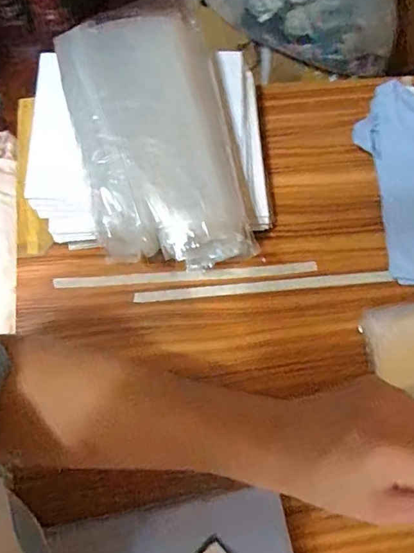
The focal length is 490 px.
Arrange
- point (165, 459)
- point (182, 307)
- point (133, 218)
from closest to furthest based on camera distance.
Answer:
point (165, 459), point (133, 218), point (182, 307)

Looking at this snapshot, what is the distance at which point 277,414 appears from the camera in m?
0.328

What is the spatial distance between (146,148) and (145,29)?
12.9cm

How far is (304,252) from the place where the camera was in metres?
0.606

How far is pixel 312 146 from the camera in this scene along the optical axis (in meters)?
0.644

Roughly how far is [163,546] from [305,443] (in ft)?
0.867

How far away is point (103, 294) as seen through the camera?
0.587 m

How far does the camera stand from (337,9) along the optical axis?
1183 mm

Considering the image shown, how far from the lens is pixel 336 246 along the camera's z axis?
606mm

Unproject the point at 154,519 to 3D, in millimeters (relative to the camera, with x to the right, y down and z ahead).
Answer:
(-52, 245, 489)

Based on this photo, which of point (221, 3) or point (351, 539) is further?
point (221, 3)

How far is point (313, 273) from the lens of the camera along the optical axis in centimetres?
59.8

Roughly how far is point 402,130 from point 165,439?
1.562 feet

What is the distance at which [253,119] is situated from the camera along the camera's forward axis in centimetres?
61.1

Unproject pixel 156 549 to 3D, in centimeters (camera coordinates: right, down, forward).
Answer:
(-4.9, 27.2, 48.2)

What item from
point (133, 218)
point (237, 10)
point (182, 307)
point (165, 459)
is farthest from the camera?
point (237, 10)

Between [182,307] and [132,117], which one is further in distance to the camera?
[182,307]

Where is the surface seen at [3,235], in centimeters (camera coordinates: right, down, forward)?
(-34.1, -6.8, 83.7)

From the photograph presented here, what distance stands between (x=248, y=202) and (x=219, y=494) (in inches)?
12.71

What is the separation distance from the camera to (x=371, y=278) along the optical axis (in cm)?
59.0

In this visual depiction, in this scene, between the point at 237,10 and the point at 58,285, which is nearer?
the point at 58,285

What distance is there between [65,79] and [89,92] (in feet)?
0.117

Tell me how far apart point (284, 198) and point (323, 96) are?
0.523ft
